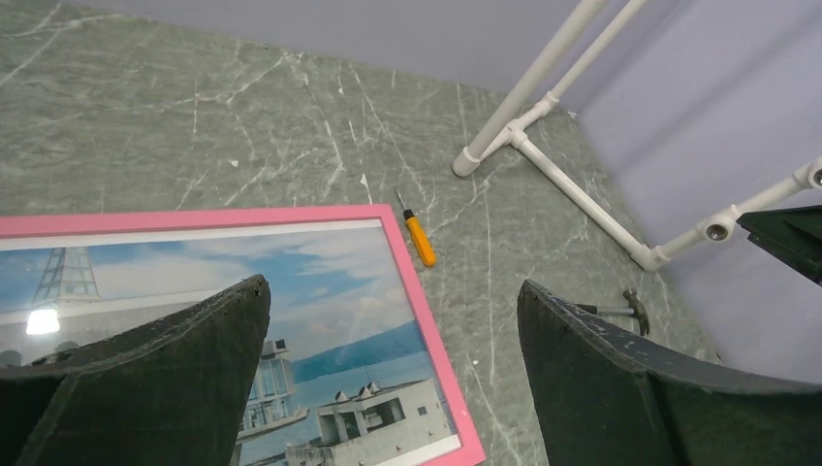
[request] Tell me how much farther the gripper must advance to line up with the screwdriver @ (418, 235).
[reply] 11.3 inches
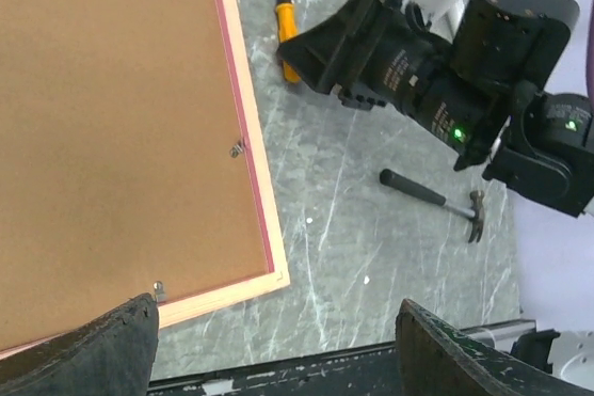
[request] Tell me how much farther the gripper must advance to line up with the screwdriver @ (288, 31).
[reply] 14.4 inches
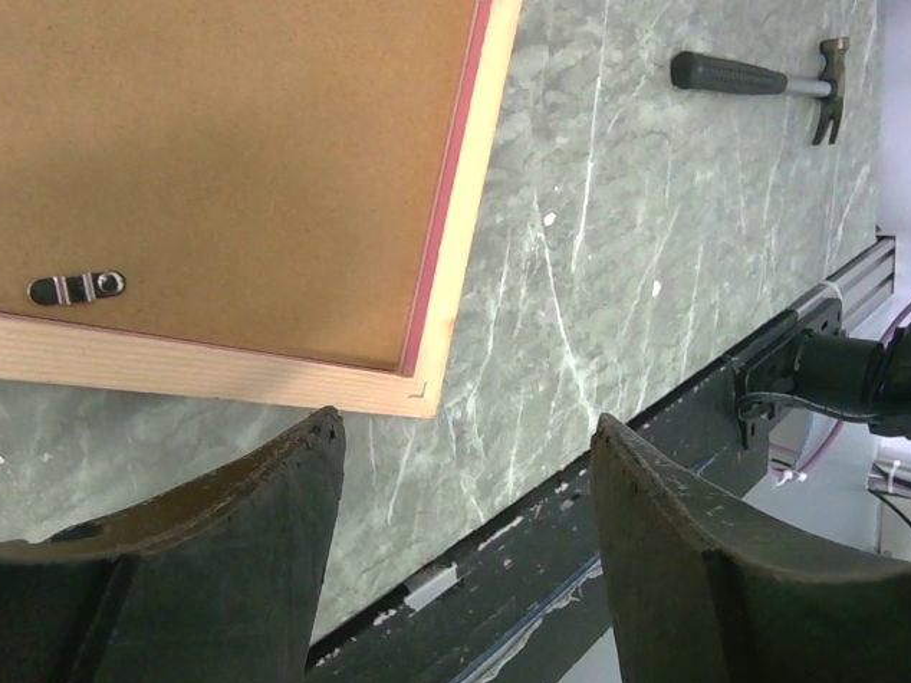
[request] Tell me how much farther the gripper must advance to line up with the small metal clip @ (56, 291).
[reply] 1.3 inches
